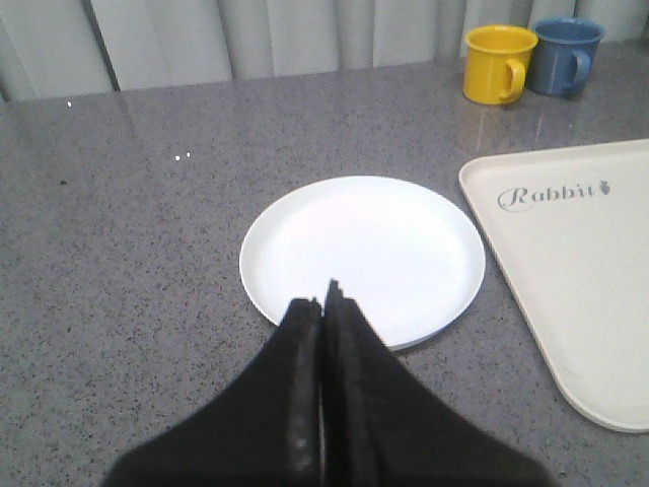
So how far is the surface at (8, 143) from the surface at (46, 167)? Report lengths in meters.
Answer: 0.091 m
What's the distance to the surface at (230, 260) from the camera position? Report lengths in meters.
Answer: 0.412 m
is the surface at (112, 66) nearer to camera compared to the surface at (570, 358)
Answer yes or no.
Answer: no
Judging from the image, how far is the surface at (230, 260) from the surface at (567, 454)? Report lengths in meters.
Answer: 0.269 m
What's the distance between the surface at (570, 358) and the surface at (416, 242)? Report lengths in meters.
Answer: 0.141 m
